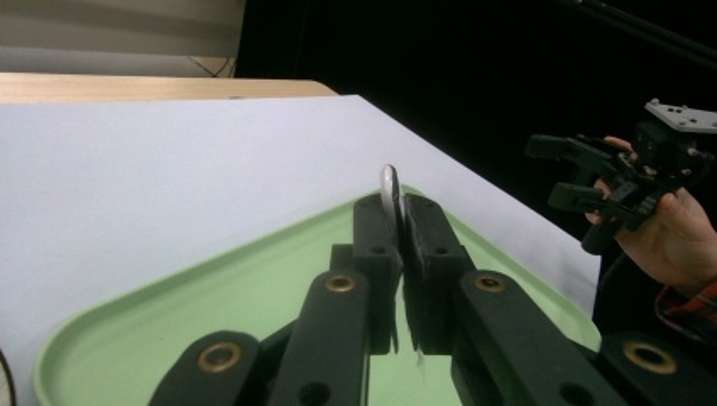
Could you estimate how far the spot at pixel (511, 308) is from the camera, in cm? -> 6.3 cm
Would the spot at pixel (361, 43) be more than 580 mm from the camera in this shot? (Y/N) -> Y
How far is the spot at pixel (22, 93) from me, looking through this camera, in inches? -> 13.8 in
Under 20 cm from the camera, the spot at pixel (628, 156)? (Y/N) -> N
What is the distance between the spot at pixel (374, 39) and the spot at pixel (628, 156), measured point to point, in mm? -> 1091 mm
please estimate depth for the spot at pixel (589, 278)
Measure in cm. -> 47.7 cm
